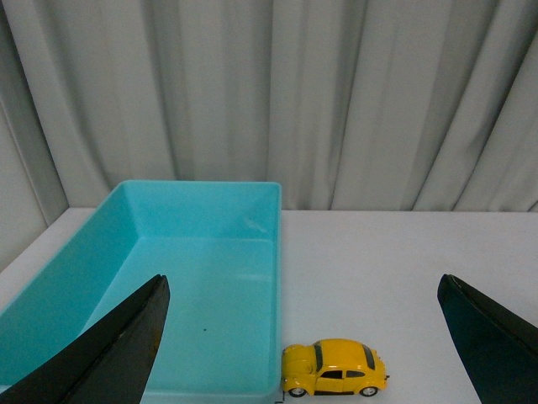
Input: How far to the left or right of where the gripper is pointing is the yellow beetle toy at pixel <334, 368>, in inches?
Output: right 2.1
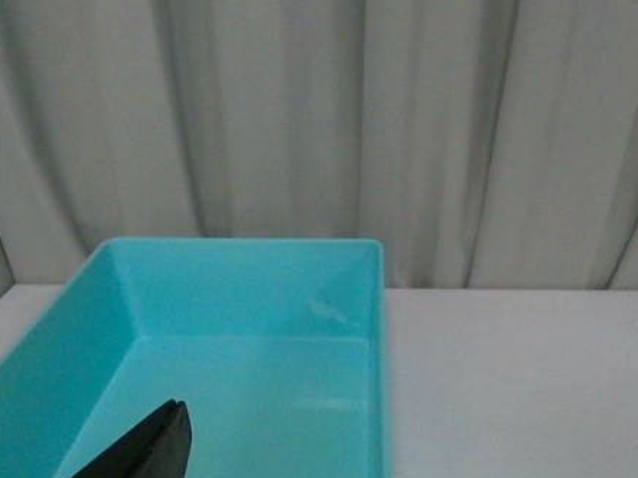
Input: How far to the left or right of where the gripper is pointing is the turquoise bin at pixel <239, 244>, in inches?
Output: left 4.5
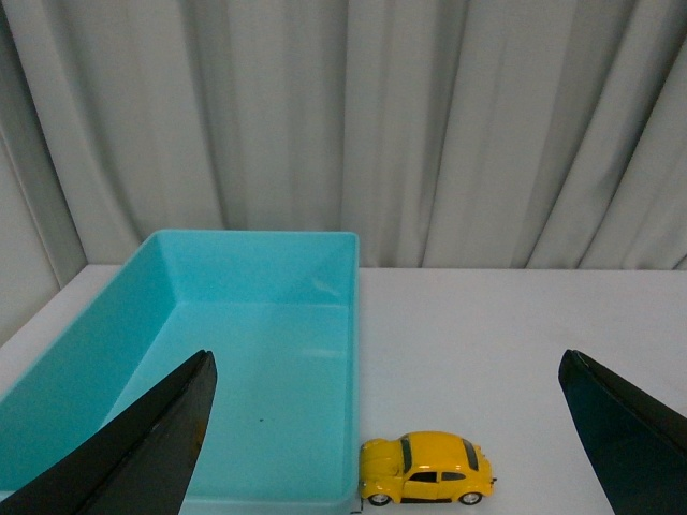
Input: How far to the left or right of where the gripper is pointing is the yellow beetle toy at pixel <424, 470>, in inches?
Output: right 2.0
